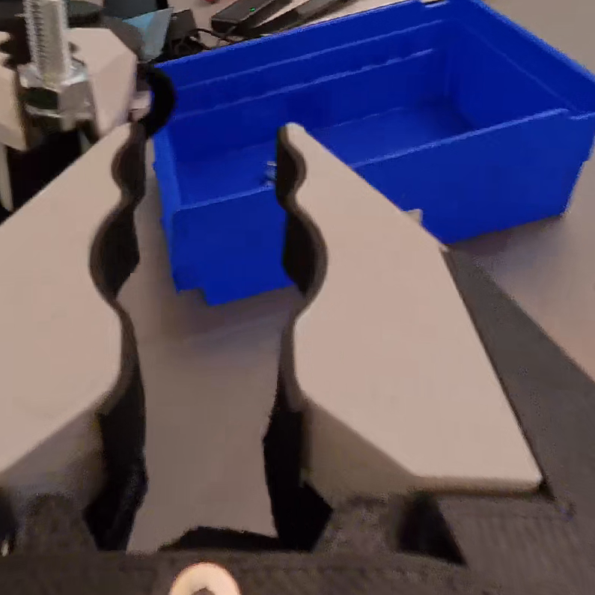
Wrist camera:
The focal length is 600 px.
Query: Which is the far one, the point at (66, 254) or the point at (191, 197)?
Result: point at (191, 197)
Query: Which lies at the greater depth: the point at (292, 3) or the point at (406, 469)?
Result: point at (292, 3)
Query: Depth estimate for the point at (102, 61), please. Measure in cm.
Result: 18.0
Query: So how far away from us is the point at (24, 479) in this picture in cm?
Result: 6.5
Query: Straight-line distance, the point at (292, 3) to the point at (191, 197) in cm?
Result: 45.7
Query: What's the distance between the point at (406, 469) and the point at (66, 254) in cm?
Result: 5.5
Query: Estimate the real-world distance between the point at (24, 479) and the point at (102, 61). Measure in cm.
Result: 15.4
